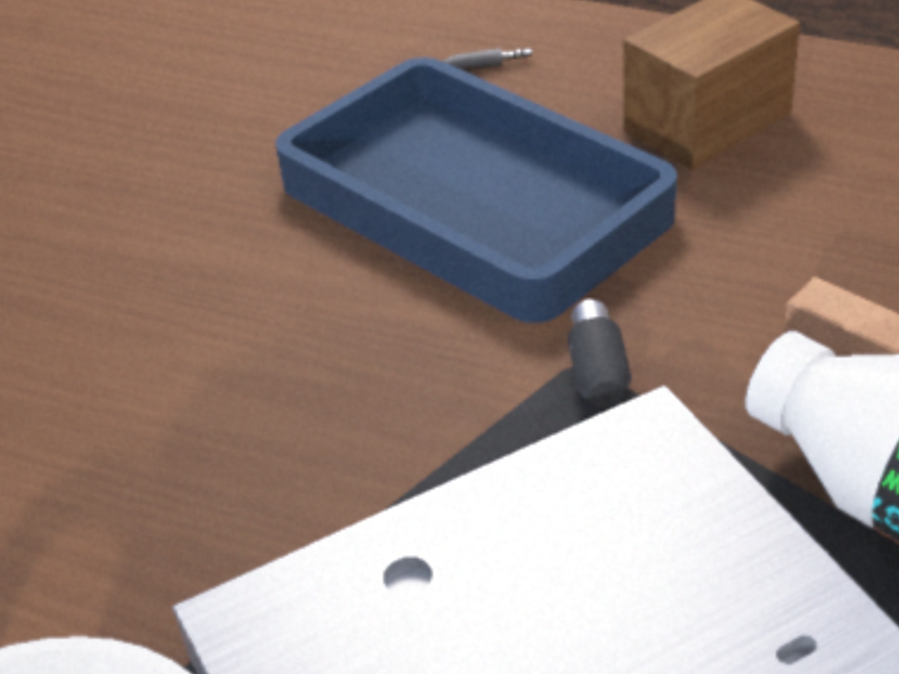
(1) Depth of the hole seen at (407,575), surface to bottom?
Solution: 5 millimeters
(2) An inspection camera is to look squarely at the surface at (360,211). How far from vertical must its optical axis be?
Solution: 89°
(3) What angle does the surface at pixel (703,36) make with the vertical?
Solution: 90°
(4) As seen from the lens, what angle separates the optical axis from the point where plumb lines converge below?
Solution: 49°
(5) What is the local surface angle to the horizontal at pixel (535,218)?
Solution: 0°
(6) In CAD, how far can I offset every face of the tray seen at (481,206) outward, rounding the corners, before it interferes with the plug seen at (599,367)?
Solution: 12 millimeters
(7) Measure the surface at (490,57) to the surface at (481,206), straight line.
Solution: 107 millimeters
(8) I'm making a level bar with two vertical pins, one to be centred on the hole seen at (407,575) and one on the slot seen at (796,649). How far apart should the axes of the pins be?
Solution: 109 millimeters
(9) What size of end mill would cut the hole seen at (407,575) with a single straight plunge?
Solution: 15 millimeters
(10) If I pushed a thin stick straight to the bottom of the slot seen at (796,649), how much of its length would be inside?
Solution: 7 millimeters
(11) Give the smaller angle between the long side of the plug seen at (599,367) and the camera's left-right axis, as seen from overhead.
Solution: 86°
